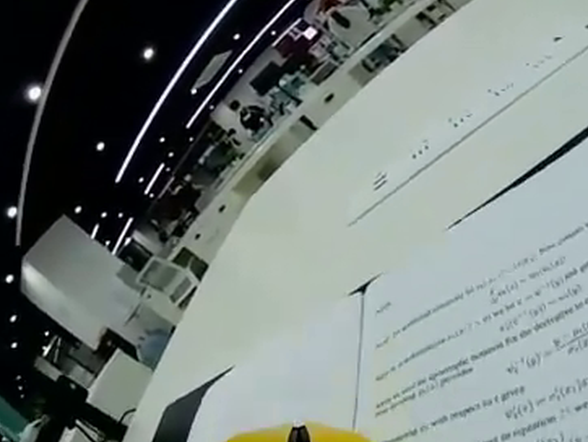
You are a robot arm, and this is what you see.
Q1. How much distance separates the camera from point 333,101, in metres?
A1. Somewhere near 2.042 m.

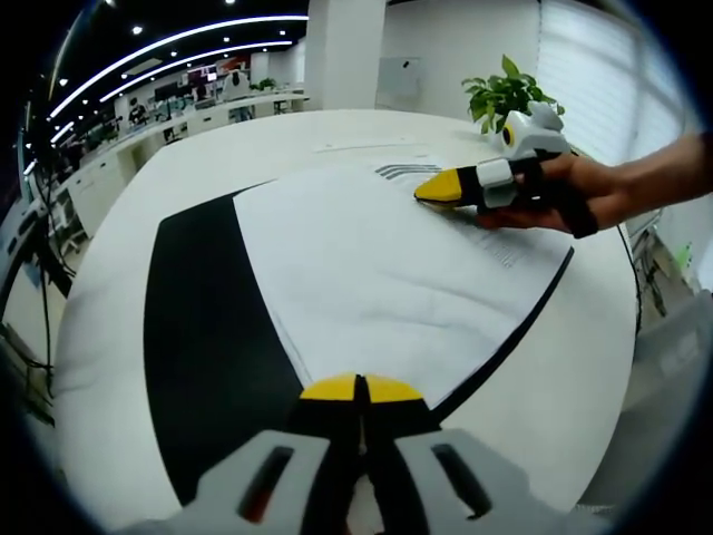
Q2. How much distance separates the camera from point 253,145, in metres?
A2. Somewhere near 0.436 m.

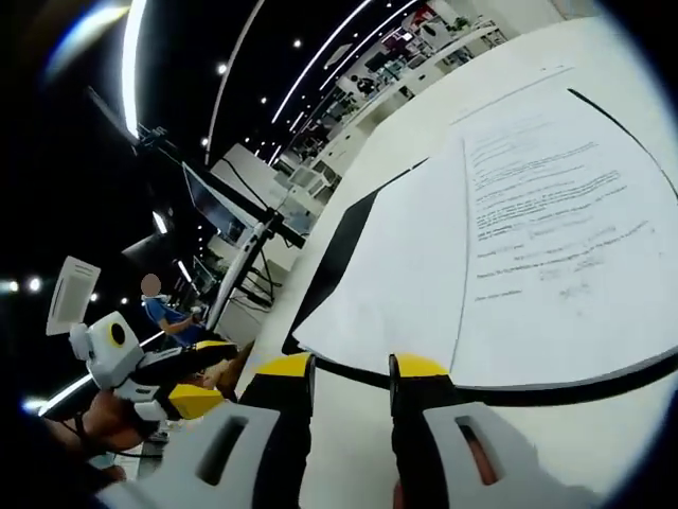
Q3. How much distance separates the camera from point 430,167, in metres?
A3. Somewhere near 0.280 m.

